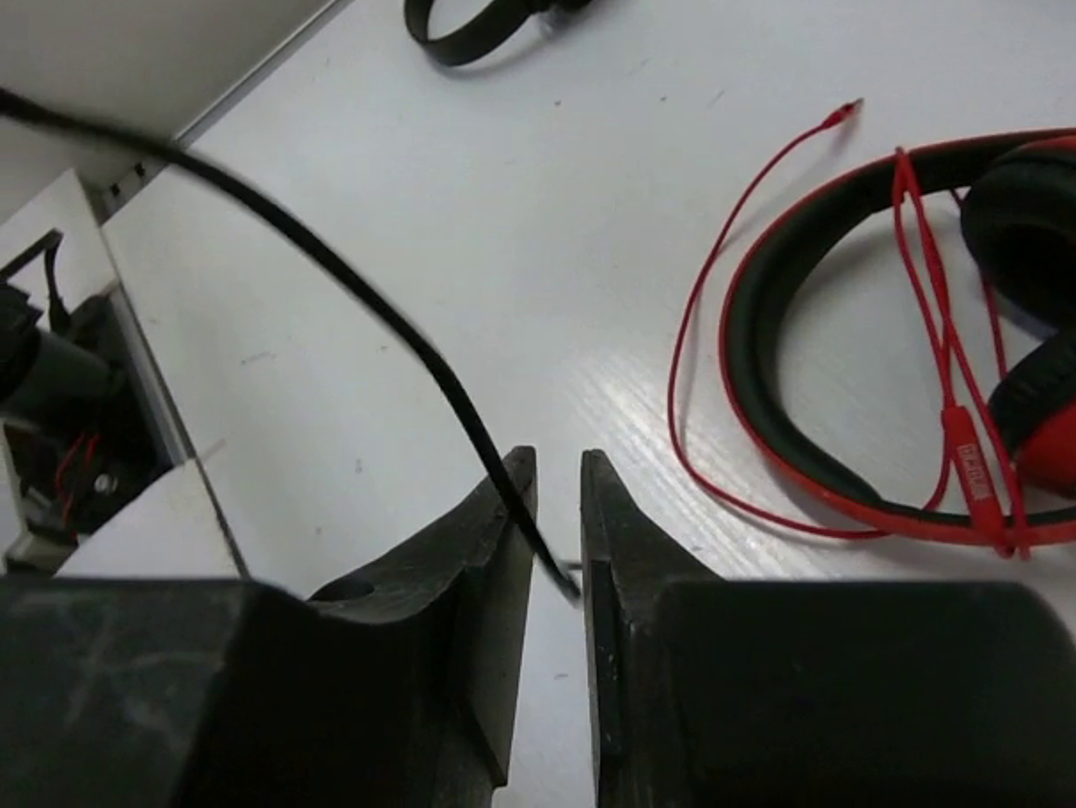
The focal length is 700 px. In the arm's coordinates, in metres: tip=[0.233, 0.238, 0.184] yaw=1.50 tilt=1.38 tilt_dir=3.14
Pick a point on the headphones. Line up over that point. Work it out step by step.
Headphones: at (1052, 199)
Where the gripper would land: (712, 607)
Error right in the image ≈ 0.140 m
Error up in the image ≈ 0.110 m
Image right, in the arm's axes = (cos(yaw), sin(yaw)) = (cos(1.50), sin(1.50)) = (0.071, 0.997)
Image up, in the arm's axes = (-sin(yaw), cos(yaw)) = (-0.997, 0.071)
Move = error right × image right + error up × image up = 0.140 × (0.071, 0.997) + 0.110 × (-0.997, 0.071) = (-0.100, 0.147) m
Target = tip + move = (0.233, 0.238) + (-0.100, 0.147) = (0.133, 0.385) m
Length of the move = √((-0.100)² + 0.147²) = 0.178 m
Lined up to begin with (within 0.02 m)? 0.178 ≥ 0.02, so no
